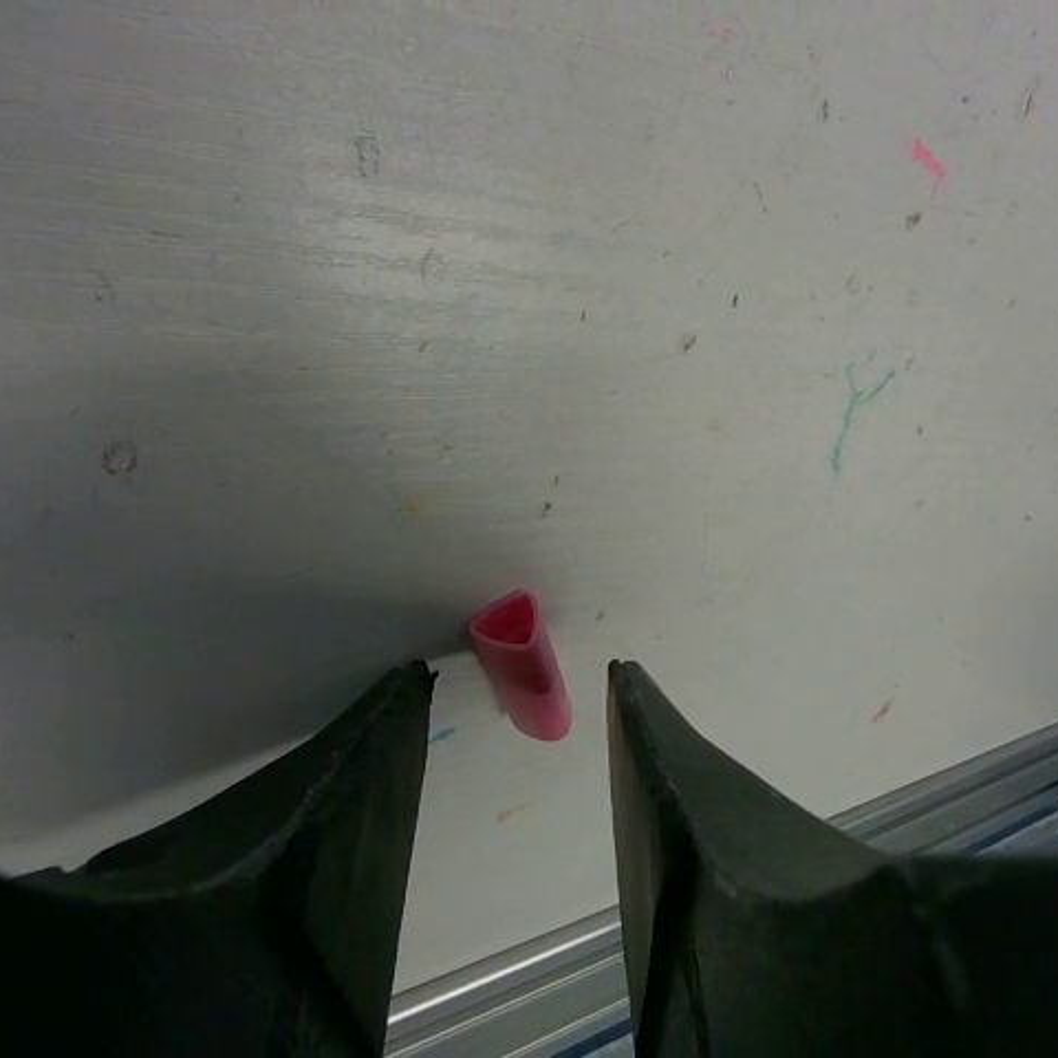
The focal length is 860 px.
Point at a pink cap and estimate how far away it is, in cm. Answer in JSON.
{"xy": [512, 649], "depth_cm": 14.6}
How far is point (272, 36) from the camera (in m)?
0.090
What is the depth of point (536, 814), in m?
0.192
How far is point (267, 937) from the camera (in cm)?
6.5
